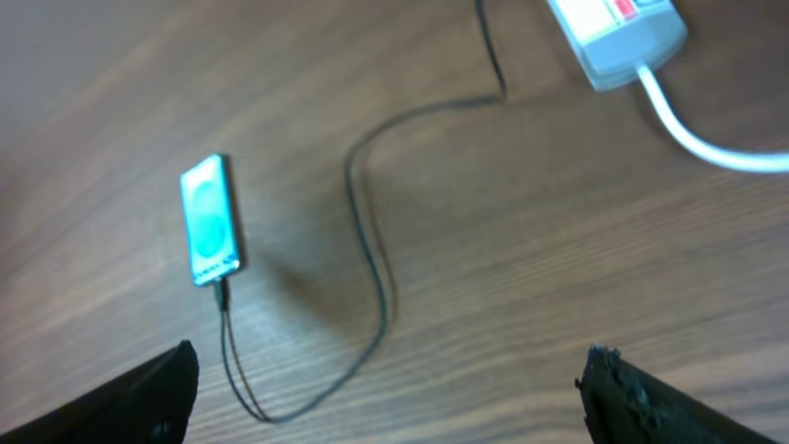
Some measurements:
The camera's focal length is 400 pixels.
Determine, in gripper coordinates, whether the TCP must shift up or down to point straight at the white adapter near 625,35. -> up
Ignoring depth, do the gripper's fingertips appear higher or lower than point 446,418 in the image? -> higher
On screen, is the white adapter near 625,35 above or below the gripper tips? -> above
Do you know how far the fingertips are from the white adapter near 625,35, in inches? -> 12.3 inches
